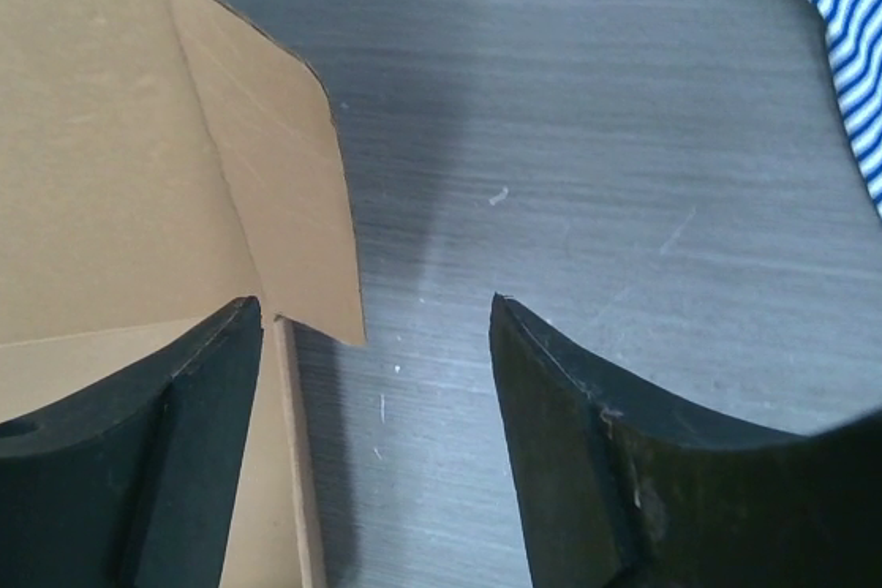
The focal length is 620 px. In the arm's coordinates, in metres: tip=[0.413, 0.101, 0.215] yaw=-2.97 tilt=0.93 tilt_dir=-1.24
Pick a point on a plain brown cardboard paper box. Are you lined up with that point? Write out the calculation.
Plain brown cardboard paper box: pixel (111, 165)
Going straight down, the gripper lands at: (451, 276)
Error right in the image ~ -0.107 m
Error up in the image ~ 0.044 m
Image right, in the arm's axes = (cos(yaw), sin(yaw)) = (cos(-2.97), sin(-2.97)) = (-0.985, -0.171)
Image up, in the arm's axes = (-sin(yaw), cos(yaw)) = (0.171, -0.985)
Move = error right * image right + error up * image up = -0.107 * (-0.985, -0.171) + 0.044 * (0.171, -0.985) = (0.113, -0.025) m
Target = tip + move = (0.413, 0.101) + (0.113, -0.025) = (0.526, 0.076) m
Length of the move = sqrt(0.113**2 + (-0.025)**2) = 0.116 m
Lined up (within 0.02 m)? 0.116 >= 0.02, so no
